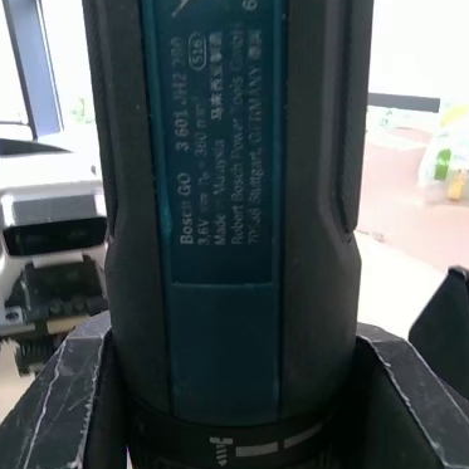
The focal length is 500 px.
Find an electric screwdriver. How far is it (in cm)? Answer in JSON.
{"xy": [229, 74], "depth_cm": 5.6}
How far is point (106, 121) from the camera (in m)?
0.062
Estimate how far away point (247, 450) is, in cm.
7.0
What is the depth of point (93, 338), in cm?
7.7
